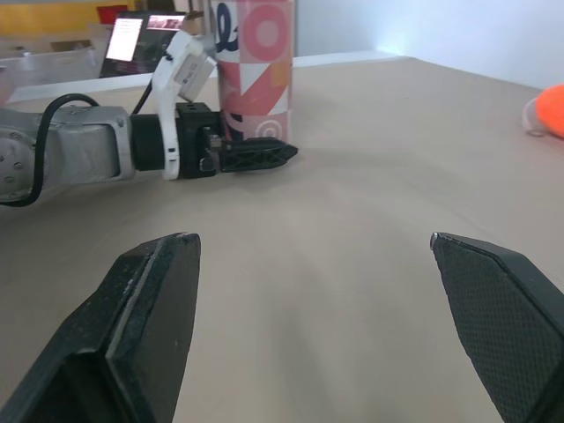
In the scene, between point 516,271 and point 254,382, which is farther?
point 254,382

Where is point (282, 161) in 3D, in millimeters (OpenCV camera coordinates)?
(-1, -46, 318)

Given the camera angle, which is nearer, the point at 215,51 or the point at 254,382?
the point at 254,382

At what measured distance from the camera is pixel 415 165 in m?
0.328

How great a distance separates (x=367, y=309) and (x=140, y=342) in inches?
5.82

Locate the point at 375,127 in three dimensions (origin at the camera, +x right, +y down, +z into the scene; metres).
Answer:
(0.110, -0.101, 0.412)

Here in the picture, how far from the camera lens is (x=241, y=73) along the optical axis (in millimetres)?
281

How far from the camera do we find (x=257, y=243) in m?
0.235

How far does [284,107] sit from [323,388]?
0.774 feet

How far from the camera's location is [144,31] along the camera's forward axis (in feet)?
2.812

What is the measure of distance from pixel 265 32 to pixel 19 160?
20.0 cm

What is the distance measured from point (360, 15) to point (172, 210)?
80.5cm

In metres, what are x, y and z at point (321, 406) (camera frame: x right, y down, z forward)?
(0.016, 0.081, 0.143)

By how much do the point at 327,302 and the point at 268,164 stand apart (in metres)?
0.157

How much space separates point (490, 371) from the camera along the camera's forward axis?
0.075 m

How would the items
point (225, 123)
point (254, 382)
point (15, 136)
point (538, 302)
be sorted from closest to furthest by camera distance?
point (538, 302) → point (254, 382) → point (15, 136) → point (225, 123)

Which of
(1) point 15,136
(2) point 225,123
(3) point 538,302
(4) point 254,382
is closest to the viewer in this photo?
(3) point 538,302

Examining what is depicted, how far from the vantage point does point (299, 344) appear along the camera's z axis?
0.554 ft

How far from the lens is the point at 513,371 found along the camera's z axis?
6.7cm

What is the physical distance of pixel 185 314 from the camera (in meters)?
0.081

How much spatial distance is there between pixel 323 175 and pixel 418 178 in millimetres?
83

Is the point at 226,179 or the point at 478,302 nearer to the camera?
the point at 478,302

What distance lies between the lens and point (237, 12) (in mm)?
257
